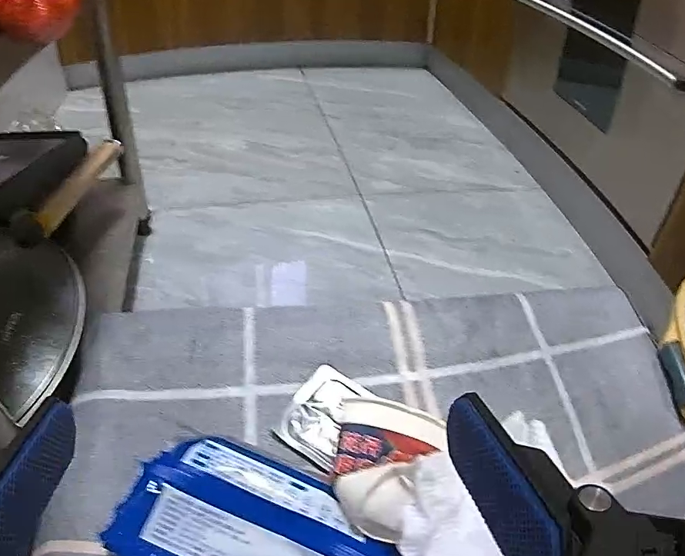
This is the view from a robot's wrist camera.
Q1. Point to the blue wipes packet.
A1. (248, 531)

Q2. Please estimate how far the grey checked mat at (417, 354) lies from the surface at (349, 387). No need to be exact. Don't use digits.
A2. six centimetres

